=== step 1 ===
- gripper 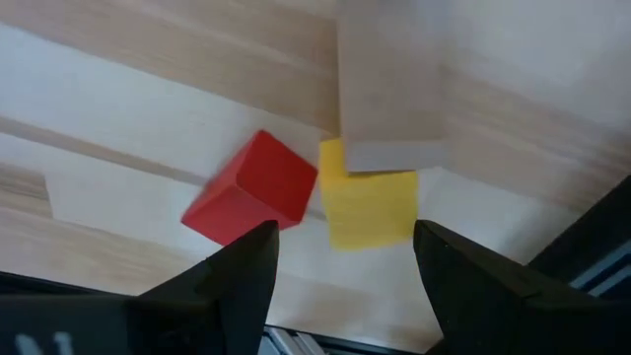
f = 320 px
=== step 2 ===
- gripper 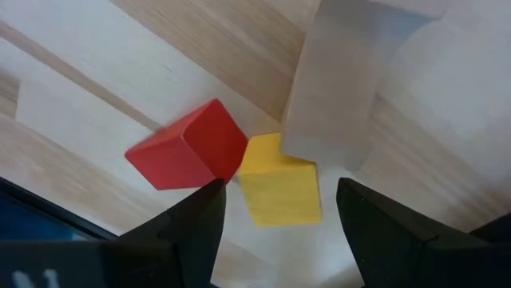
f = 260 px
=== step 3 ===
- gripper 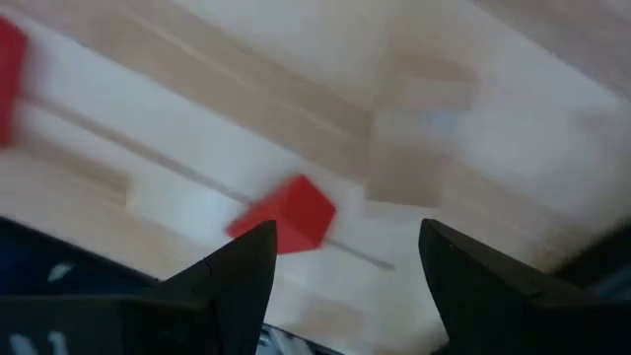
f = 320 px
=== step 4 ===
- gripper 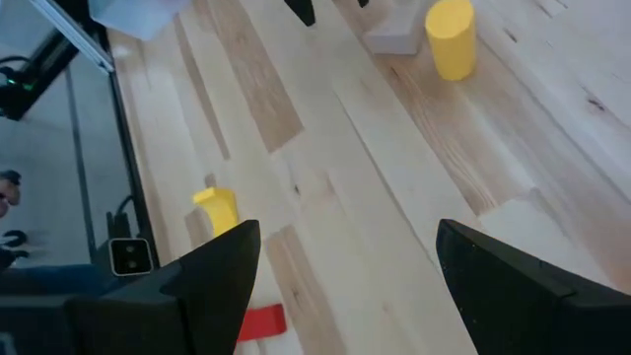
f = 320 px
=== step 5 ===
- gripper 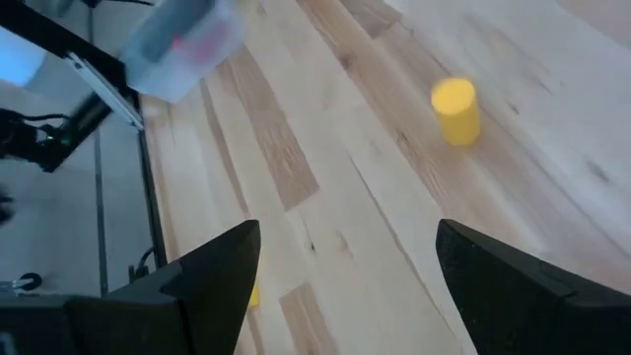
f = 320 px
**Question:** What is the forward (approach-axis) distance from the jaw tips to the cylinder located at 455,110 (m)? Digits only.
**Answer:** 0.131

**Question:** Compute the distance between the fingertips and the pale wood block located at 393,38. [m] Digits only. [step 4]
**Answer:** 0.208

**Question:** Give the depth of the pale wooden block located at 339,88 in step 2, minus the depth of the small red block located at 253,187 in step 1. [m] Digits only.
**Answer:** -0.021

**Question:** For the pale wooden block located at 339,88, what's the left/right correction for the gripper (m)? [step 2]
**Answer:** right: 0.017

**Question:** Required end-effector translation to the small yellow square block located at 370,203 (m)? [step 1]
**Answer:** right: 0.006, up: 0.012, back: 0.001

